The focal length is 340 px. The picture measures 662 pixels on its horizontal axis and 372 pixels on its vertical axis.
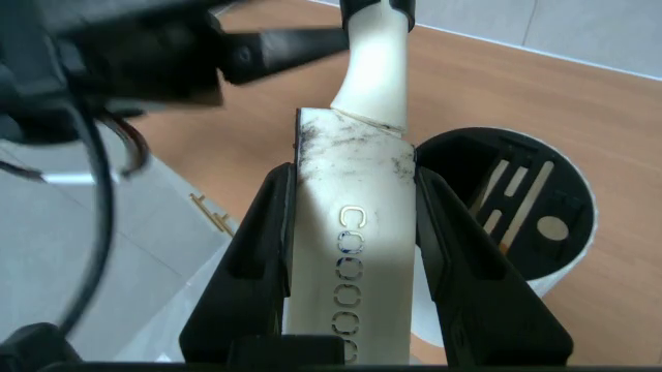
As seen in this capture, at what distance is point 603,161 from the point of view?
513mm

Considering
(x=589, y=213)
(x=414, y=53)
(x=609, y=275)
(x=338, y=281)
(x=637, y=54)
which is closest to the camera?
(x=338, y=281)

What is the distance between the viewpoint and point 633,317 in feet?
1.252

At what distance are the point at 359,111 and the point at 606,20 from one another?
0.658m

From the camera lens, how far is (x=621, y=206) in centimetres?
46.6

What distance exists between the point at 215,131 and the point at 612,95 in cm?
76.5

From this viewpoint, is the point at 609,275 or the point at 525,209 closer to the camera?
the point at 525,209

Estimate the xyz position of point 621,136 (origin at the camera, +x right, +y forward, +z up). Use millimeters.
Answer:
(471, 536, 77)

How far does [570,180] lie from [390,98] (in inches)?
8.54

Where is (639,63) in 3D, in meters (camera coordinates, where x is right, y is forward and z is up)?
(0.526, 0.564, 0.205)

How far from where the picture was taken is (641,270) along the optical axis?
411 mm

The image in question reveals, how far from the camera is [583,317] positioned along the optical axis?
38.9cm

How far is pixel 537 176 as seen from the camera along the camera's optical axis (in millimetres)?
278

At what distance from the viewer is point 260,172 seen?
62.4 centimetres

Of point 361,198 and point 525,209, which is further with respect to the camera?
point 525,209

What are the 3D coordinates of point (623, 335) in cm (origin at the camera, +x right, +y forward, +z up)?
(33.0, 37.3, -16.9)

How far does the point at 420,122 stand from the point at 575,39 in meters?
0.309

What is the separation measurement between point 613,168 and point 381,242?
1.846 feet

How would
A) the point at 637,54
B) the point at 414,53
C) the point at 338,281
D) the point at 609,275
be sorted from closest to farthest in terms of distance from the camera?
the point at 338,281, the point at 609,275, the point at 637,54, the point at 414,53

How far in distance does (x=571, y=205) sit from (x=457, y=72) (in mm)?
524

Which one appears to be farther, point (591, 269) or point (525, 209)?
point (591, 269)

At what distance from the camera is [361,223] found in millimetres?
125

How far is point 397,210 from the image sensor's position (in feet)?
0.415
